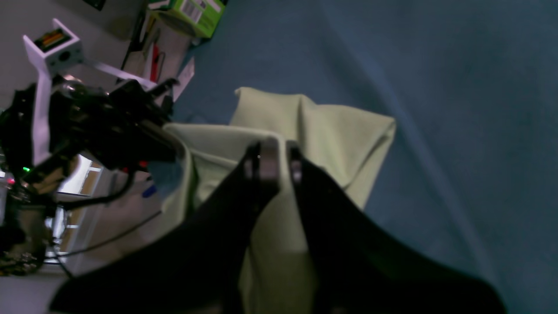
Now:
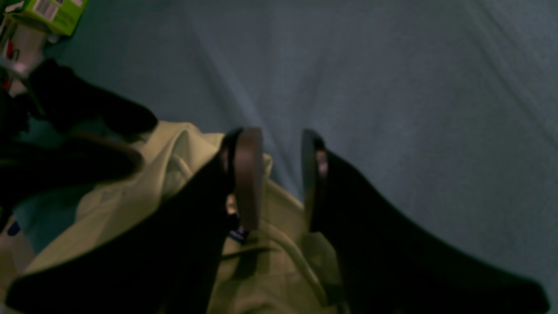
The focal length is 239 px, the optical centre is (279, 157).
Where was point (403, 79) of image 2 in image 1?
out of view
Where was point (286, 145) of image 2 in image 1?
[420, 100]
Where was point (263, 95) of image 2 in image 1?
[393, 46]
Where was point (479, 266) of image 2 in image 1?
on the gripper
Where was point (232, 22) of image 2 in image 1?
out of view
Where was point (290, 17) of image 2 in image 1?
out of view
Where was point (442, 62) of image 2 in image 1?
out of view
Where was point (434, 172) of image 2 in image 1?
out of view
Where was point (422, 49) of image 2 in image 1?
out of view
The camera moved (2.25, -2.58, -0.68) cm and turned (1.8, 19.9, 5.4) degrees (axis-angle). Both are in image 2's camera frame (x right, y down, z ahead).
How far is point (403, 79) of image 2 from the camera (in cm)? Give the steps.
Match in image 1: out of view, so can't triangulate
Depth by eye ≈ 13.9 cm
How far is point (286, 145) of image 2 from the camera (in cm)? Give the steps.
Match in image 1: (420, 100)
Lens distortion: small
Without the rotation = (420, 100) rotated by (-1.8, -19.9, -5.4) degrees = (319, 107)
Shift in y = 107 - 145 = -38 px
Pixels from centre = 107 - 157 = -50 px
Depth = (focal length * move down - pixels from centre * move ahead) / shift = (239 * (-2.58) - (-50) * (-0.68)) / (-38) = (-616.62 - 34) / (-38) = -650.62 / (-38) = 17.1 cm
